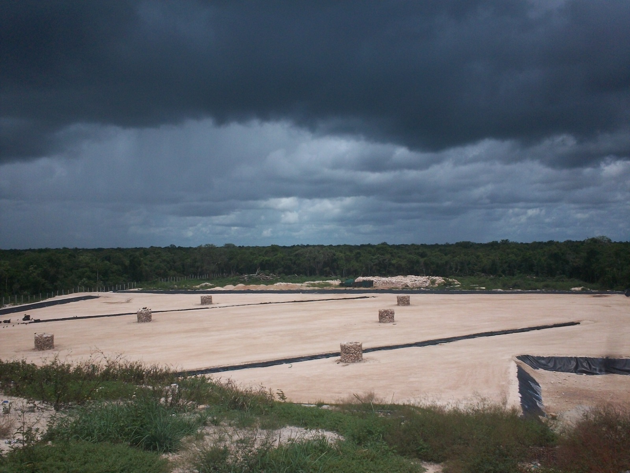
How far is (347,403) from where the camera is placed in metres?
11.6

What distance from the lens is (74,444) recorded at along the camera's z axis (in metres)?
7.25

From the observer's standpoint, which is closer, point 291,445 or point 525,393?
point 291,445

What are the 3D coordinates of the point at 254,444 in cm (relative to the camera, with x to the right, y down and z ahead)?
(-90, 311, 759)

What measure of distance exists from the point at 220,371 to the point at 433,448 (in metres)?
10.6

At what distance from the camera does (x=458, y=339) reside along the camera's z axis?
74.1 feet

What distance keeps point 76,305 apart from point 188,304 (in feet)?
32.0

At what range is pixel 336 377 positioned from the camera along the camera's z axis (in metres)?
16.0

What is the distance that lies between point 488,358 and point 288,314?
709 inches

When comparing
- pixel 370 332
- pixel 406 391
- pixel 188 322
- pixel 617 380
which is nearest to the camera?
pixel 406 391

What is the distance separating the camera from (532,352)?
63.8 feet

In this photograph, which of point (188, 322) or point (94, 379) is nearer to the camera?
point (94, 379)

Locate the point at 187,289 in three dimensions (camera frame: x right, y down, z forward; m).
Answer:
(-15.28, 6.35, 60.91)

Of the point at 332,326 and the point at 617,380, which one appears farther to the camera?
the point at 332,326

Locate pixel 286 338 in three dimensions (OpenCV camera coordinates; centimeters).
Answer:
(-138, 488, 2423)

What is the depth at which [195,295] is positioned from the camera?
5416cm

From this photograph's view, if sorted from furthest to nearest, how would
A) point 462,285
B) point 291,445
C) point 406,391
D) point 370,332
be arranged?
point 462,285 > point 370,332 > point 406,391 > point 291,445

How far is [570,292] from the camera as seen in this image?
46.9 meters

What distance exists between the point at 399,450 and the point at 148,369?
7.96 metres

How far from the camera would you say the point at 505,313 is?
3184cm

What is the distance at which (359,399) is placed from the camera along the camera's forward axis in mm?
11539

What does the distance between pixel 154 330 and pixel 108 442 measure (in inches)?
839

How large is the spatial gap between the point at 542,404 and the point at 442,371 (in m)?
3.35
